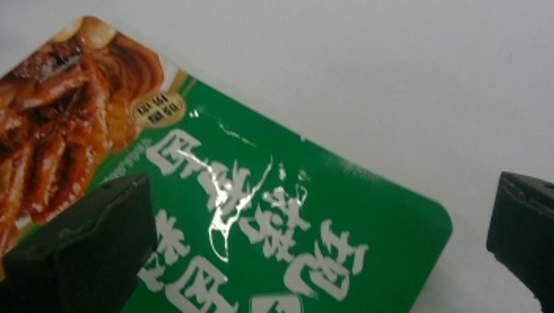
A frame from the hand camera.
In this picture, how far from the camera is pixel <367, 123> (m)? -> 0.160 m.
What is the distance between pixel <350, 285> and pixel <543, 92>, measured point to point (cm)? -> 13.3 cm.
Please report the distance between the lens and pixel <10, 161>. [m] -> 0.158 m.
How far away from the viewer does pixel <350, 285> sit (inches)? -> 4.6 in.
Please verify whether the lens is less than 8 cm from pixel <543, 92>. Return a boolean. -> False
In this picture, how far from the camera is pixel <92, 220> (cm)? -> 6.6 cm.
